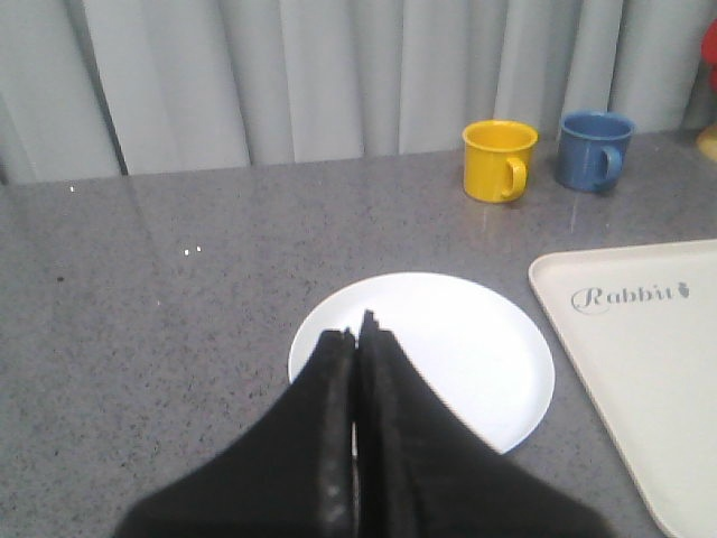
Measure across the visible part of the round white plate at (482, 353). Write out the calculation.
Actual span ≈ 18.3 cm
Edge pixels: (315, 308), (552, 390)
Span in pixels = √((552 - 315)² + (390 - 308)²) = 251 px
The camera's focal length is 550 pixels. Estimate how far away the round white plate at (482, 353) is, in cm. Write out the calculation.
Depth = focal length × actual span / span in pixels = 550 × 18.3 / 251 = 40.1 cm
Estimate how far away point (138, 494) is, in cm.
33.8
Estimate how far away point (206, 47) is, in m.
0.608
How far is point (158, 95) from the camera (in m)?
0.634
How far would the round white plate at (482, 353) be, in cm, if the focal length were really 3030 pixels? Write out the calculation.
Depth = focal length × actual span / span in pixels = 3030 × 18.3 / 251 = 220.9 cm
